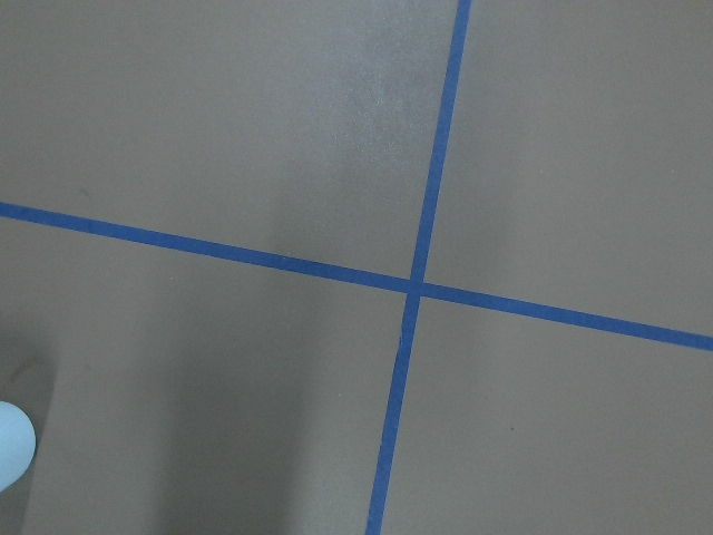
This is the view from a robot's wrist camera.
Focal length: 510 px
Taking 20 centimetres as the threshold, is pixel x=685, y=186 beyond it from the camera? Answer yes or no.
yes
How far away does pixel x=509, y=372 sit from the point where this was shot? Don't use digits.
thirty-seven centimetres
I'm checking: pixel x=667, y=326 further than 50 centimetres from the camera? Answer yes or no.
no
Report the depth value at pixel x=362, y=422. Don't use digits.
thirty-six centimetres
How far from pixel x=667, y=326 is pixel x=362, y=422? Don't use digits.
twenty-three centimetres
Along the viewing direction, how far away is pixel x=51, y=332? Don't use digits.
thirty-five centimetres
Tell me how far into the scene pixel x=596, y=358 sits, measured from the camera. Don't use digits.
thirty-seven centimetres
If I'm looking through this camera, how far away is pixel x=387, y=236? Don't use digits.
thirty-seven centimetres
